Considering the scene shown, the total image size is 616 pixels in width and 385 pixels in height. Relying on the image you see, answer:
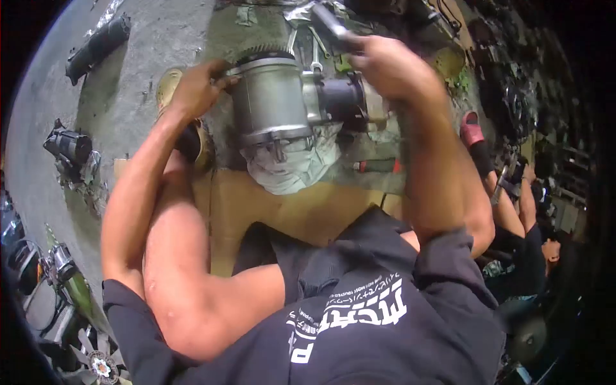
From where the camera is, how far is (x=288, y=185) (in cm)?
49.7

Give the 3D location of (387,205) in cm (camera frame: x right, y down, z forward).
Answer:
(25.6, 2.3, 54.7)

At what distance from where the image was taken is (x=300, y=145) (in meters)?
0.427

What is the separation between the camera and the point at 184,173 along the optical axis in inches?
12.64

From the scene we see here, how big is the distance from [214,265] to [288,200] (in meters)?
0.307

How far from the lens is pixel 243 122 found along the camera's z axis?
33.1cm

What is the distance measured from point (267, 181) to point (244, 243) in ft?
0.530

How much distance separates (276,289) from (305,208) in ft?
0.842

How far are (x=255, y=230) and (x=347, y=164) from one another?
0.288 meters

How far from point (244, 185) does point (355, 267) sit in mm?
336

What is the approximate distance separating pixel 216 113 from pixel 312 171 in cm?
28.8

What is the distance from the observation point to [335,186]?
1.710 ft

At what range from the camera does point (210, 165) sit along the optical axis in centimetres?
46.6

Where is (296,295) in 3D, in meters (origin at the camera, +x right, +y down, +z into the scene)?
(-0.007, 0.185, 0.342)

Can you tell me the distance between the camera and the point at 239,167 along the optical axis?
0.483 meters

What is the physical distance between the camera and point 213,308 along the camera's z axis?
0.185 metres

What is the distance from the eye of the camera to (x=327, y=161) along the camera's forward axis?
464 millimetres

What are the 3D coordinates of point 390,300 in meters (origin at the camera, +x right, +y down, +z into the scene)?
(0.122, 0.139, 0.221)
